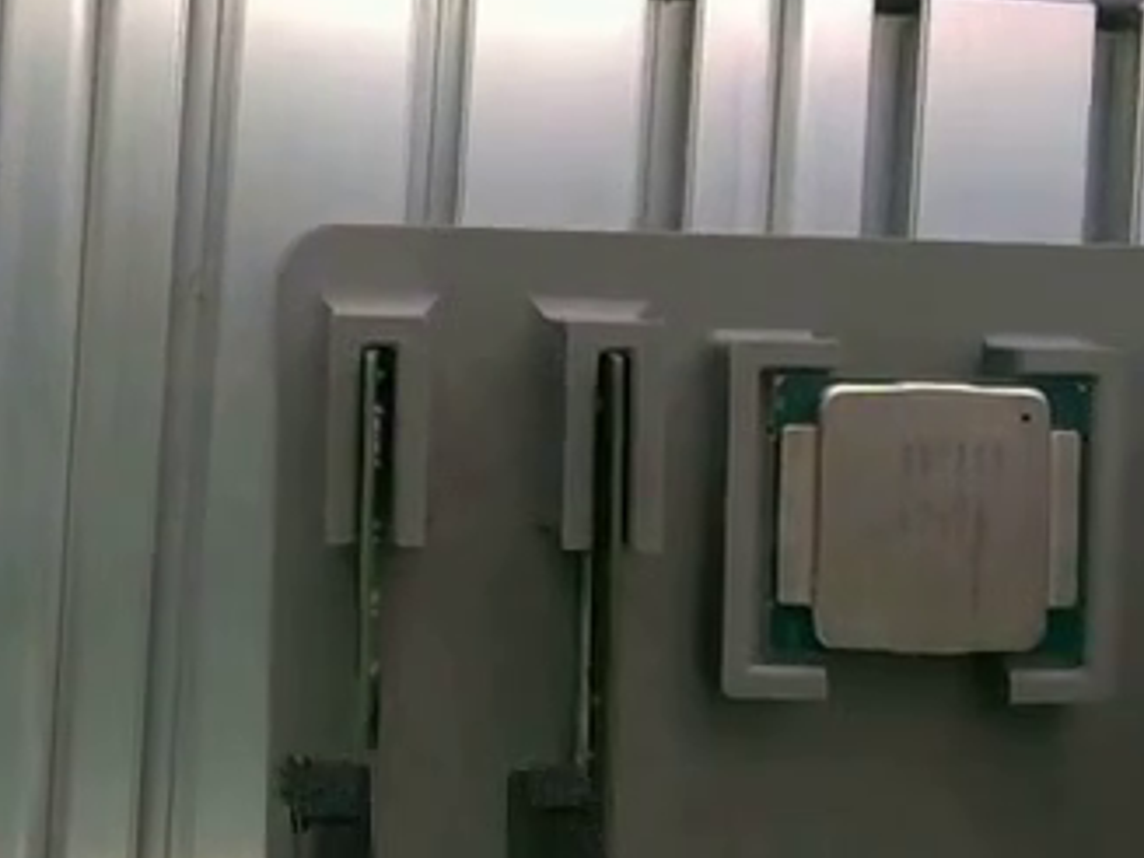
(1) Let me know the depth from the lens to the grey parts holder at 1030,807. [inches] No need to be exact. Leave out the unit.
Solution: 9
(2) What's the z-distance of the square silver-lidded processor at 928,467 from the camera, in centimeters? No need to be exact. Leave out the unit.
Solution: 22
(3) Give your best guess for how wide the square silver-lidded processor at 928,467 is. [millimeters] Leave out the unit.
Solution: 37
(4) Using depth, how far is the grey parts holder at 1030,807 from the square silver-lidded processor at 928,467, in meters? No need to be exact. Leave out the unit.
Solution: 0.07
